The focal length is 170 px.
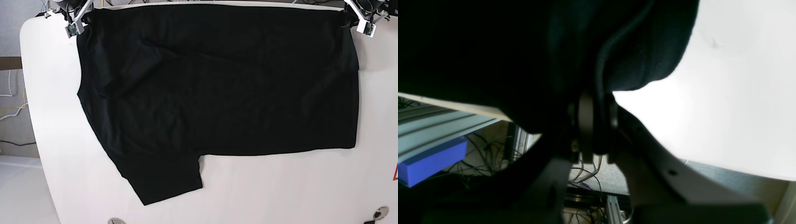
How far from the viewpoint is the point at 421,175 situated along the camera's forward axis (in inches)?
10.83

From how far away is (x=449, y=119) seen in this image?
31.6 centimetres

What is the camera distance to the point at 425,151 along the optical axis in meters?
0.283

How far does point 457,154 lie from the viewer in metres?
0.335

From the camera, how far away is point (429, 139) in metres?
0.285

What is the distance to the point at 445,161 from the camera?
31.2cm

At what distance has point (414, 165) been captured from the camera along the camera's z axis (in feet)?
0.854

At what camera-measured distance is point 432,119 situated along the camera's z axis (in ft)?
0.918

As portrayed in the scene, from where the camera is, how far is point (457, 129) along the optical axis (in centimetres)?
33.7
